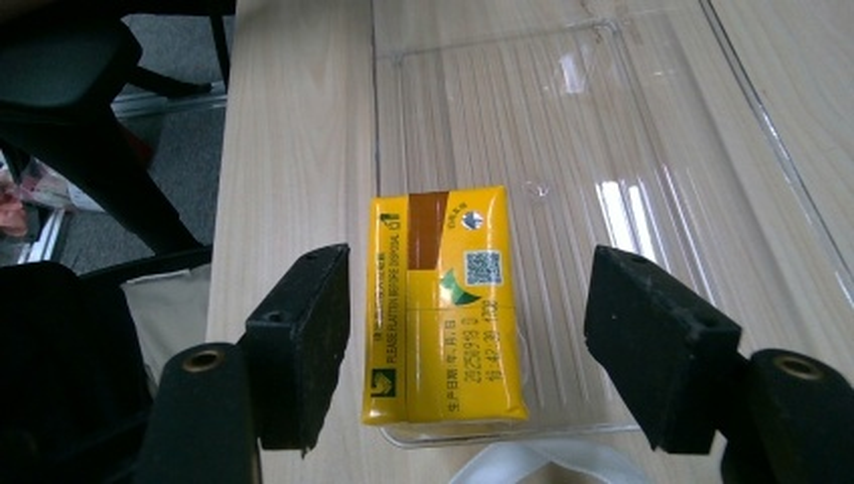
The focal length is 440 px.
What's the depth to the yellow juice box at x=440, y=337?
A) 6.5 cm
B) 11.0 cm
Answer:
B
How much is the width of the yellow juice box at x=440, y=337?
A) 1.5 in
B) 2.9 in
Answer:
A
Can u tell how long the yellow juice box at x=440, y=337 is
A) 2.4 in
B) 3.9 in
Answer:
A
